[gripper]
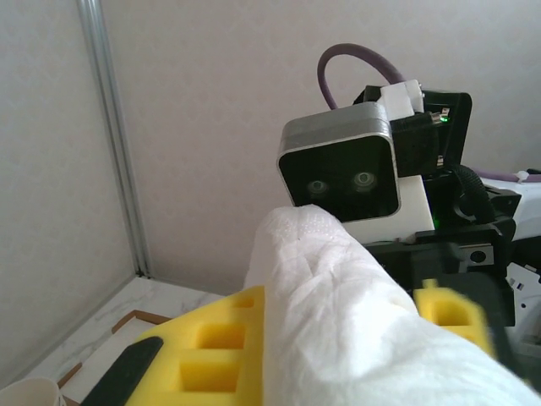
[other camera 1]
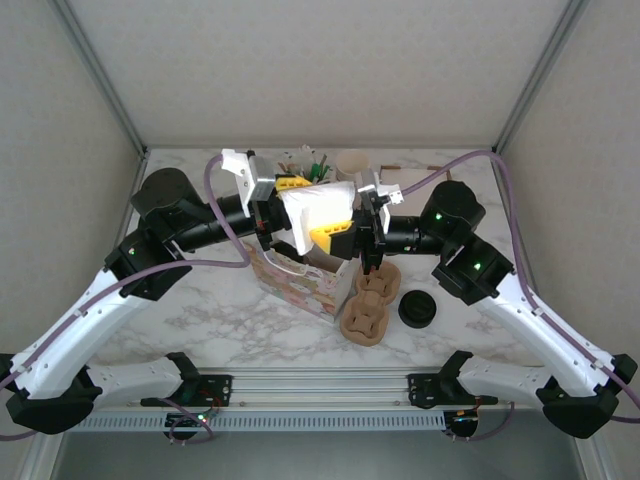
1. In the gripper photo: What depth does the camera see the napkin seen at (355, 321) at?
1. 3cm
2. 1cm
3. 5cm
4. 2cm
3.
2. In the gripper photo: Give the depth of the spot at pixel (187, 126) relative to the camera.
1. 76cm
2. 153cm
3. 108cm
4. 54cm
1.
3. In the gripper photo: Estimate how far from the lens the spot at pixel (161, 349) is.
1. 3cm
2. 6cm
2.
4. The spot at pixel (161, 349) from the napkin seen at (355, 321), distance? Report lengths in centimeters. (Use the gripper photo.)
4cm.
